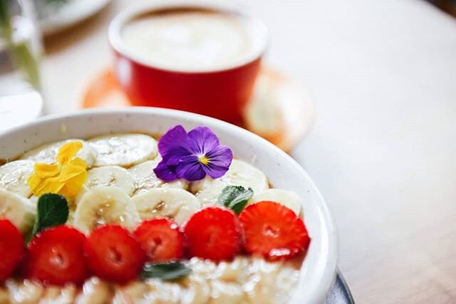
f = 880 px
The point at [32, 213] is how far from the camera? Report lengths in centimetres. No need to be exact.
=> 39
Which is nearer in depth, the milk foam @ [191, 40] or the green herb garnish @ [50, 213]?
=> green herb garnish
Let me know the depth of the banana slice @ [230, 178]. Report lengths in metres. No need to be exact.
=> 0.42
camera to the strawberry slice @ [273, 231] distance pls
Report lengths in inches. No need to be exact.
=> 15
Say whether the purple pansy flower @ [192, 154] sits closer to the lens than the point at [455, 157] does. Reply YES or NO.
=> YES
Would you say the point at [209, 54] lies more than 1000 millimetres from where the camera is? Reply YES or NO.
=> NO
